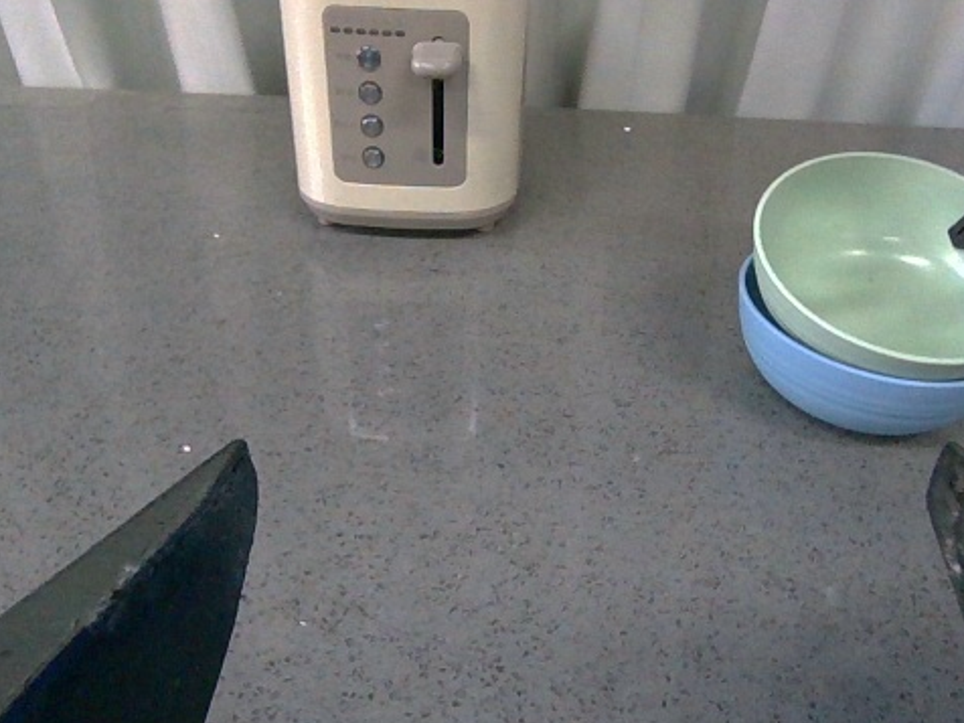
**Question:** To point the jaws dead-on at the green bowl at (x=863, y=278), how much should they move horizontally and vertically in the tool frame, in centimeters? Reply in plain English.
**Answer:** To line the gripper up with the green bowl at (x=863, y=278) in its own frame, it should move 18.8 cm to the right and 14.2 cm down.

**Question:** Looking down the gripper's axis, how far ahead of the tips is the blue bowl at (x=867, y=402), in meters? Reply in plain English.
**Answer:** For the fingertips to be even with the blue bowl at (x=867, y=402), the arm must advance 0.208 m.

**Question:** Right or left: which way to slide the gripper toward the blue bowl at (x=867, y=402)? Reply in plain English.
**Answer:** Relative to the gripper, the blue bowl at (x=867, y=402) is on the right.

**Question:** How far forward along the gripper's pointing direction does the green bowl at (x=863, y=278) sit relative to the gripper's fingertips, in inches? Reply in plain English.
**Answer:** Counting only the direction the gripper points, the green bowl at (x=863, y=278) is ahead of the jaw tips by 12.4 in.

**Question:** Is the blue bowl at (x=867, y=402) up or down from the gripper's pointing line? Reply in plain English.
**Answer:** For pointing at the blue bowl at (x=867, y=402), the required vertical shift in the gripper frame is down.

